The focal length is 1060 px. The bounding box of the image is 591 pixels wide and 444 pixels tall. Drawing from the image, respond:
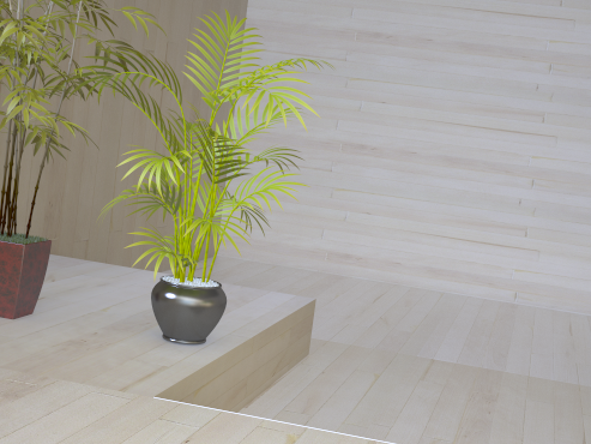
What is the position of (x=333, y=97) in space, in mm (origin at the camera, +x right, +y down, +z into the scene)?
(277, -895, 7670)

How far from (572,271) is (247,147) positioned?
2.50 meters

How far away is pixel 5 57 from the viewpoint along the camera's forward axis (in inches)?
160

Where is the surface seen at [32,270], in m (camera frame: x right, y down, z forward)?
(-0.90, 0.17, 3.67)

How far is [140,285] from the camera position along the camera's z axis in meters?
4.66

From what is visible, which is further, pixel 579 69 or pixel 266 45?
pixel 266 45

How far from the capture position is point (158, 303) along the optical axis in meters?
3.54

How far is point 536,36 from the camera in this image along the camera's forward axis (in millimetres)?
7314

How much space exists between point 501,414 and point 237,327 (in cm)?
115

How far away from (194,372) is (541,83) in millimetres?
4770

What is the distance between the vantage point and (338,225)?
772 cm

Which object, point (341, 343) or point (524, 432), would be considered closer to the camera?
point (524, 432)

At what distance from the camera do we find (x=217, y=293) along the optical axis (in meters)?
3.57

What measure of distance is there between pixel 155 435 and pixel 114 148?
11.3 feet

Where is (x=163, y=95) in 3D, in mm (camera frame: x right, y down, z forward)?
(-793, -761, 6406)

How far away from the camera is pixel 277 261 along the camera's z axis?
7842mm

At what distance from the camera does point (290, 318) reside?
443 centimetres

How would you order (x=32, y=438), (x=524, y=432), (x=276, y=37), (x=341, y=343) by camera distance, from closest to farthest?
1. (x=32, y=438)
2. (x=524, y=432)
3. (x=341, y=343)
4. (x=276, y=37)

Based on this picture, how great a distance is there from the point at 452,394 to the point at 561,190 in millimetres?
3205

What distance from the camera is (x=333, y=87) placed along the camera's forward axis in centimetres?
766

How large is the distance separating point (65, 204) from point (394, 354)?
1798mm

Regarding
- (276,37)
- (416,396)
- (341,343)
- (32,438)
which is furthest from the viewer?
(276,37)

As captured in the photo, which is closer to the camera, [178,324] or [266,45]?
[178,324]
